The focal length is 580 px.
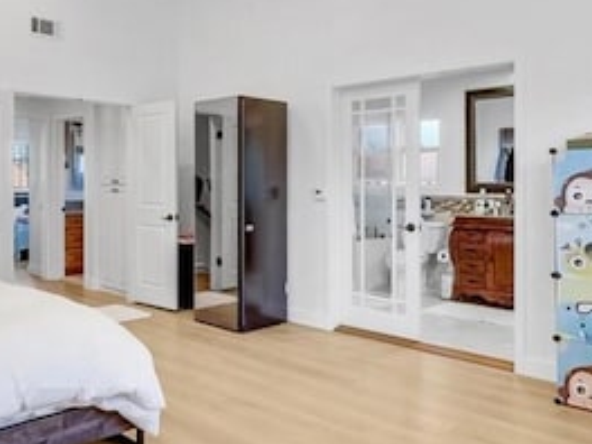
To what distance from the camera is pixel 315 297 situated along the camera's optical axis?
5.37 m

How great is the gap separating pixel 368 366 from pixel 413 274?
0.97 m

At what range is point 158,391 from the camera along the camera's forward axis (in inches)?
105

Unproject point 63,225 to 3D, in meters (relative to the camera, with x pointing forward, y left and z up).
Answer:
(7.09, 3.00, -0.04)

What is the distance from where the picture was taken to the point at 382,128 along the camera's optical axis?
16.5ft

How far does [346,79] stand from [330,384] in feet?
8.22

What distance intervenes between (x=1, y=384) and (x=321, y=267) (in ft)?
11.3

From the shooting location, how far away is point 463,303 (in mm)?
6394

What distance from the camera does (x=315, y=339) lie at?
4957 mm

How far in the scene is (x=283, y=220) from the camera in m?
5.46

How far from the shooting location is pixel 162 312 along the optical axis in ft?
18.7

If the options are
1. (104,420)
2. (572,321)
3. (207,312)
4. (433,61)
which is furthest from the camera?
(207,312)

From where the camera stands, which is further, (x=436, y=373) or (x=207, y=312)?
(x=207, y=312)

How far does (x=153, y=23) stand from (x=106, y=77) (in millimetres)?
892

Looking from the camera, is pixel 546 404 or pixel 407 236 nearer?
pixel 546 404

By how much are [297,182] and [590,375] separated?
2.67 m

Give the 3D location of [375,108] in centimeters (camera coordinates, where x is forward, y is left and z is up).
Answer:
(505, -62, 97)

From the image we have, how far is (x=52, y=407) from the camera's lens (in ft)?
7.71

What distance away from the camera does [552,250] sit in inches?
162

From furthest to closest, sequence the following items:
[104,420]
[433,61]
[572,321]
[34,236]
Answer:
[34,236]
[433,61]
[572,321]
[104,420]

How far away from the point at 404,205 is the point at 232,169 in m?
1.45

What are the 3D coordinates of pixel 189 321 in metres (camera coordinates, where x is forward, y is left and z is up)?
(5.38, 1.02, -0.91)

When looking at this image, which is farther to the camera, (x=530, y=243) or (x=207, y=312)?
(x=207, y=312)
